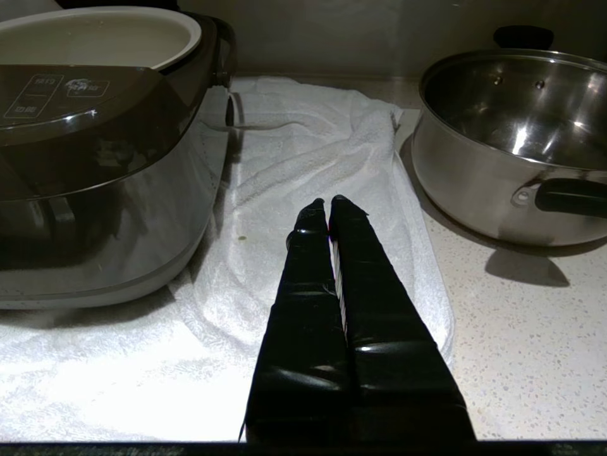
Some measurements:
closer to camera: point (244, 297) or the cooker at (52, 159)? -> The cooker at (52, 159).
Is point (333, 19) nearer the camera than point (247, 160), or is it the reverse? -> Point (247, 160).
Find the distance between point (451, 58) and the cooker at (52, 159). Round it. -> About 0.41 m.
